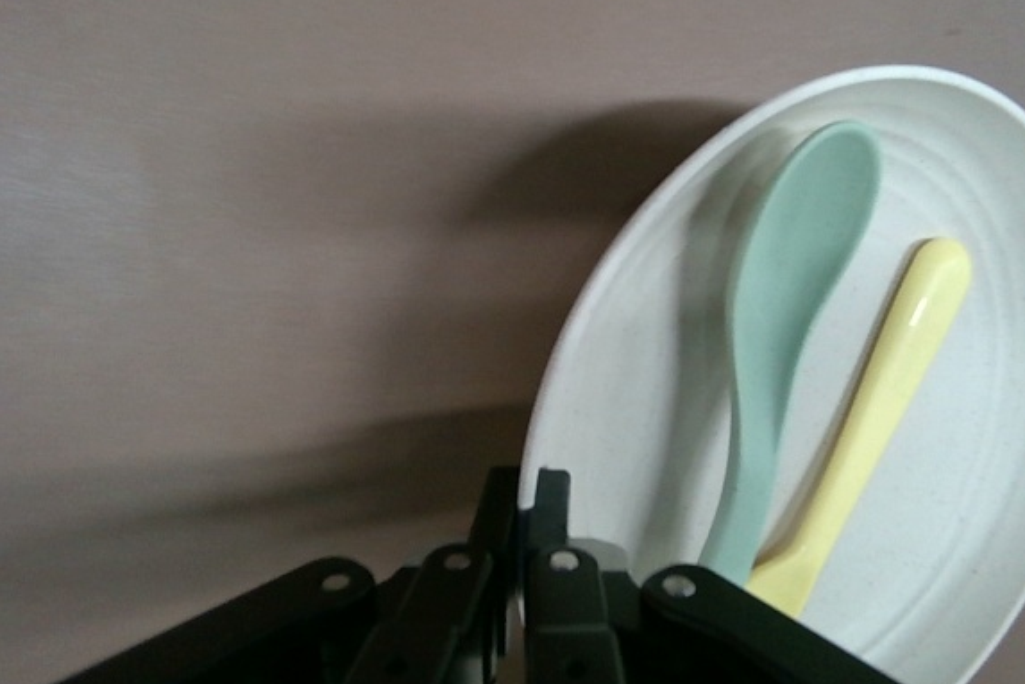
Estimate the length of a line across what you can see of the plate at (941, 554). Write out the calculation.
True span ≈ 13.3 cm
Edges: (766, 541), (955, 73)
Span in pixels = sqrt((955 - 766)^2 + (541 - 73)^2) = 505 px
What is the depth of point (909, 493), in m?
0.21
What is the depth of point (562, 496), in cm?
14.7
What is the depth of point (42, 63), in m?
0.15
